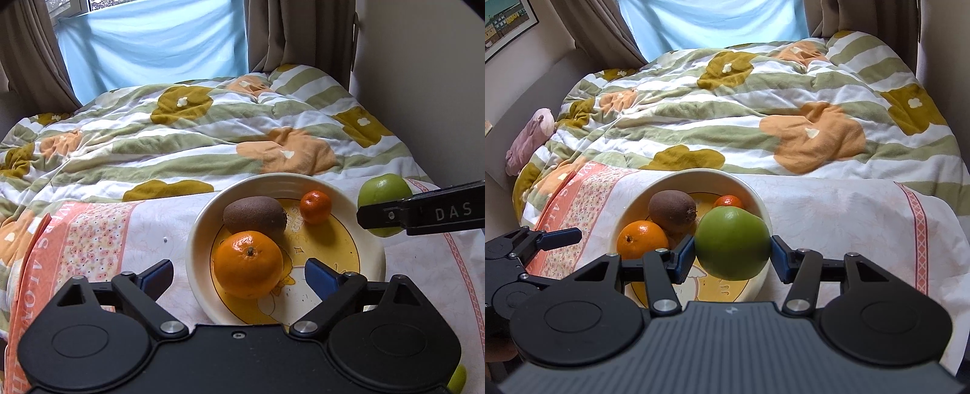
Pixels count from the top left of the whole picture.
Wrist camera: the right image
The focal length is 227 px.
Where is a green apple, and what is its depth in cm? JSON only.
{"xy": [732, 242], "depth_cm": 11.6}
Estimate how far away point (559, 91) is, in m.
1.048
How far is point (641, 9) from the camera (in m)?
1.081
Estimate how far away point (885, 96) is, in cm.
55.6
